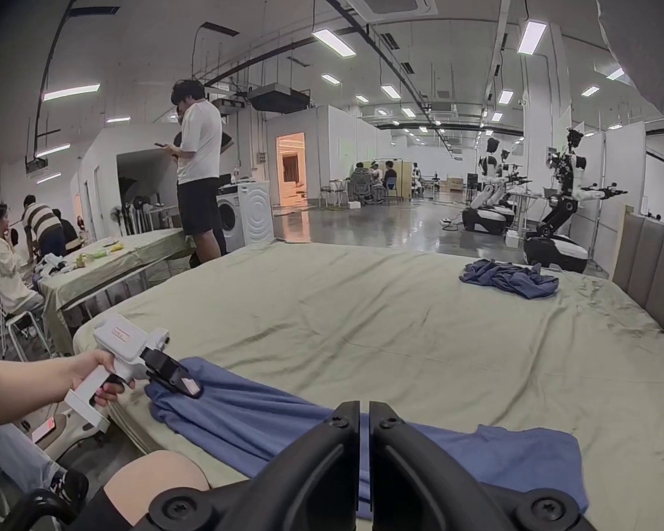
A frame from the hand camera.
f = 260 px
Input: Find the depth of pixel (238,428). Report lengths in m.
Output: around 0.32m
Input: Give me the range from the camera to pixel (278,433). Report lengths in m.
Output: around 0.32m
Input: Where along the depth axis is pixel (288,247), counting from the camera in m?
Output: around 1.36m
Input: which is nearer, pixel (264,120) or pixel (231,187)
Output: pixel (231,187)
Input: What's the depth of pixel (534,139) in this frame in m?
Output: around 4.20m
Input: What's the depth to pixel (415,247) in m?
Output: around 3.16m
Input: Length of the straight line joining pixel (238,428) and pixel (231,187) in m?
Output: around 3.01m
